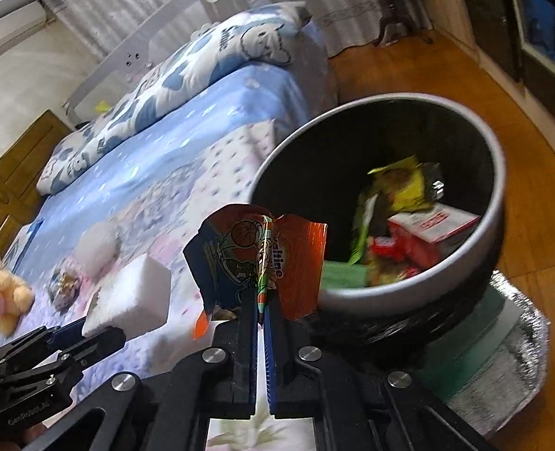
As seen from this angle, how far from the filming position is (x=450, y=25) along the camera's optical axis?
1.196m

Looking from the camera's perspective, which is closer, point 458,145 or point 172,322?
point 458,145

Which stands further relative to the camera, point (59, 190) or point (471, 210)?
point (59, 190)

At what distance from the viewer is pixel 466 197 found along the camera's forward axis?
8.44 inches

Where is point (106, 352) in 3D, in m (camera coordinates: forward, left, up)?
(0.157, 0.112, -0.086)

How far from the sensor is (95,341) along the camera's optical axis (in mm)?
156

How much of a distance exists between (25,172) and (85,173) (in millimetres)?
934

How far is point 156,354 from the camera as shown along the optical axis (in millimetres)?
230

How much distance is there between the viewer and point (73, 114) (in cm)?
193.2

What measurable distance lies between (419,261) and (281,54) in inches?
29.99

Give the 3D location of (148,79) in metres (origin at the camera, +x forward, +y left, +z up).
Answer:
(1.305, 0.675, 0.783)

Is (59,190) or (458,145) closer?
(458,145)

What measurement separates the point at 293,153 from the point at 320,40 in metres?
1.394

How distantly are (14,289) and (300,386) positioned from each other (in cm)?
79.9

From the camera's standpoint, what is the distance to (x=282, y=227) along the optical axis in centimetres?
13.9

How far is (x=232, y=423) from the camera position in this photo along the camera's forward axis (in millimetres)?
159

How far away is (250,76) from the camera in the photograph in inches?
29.20
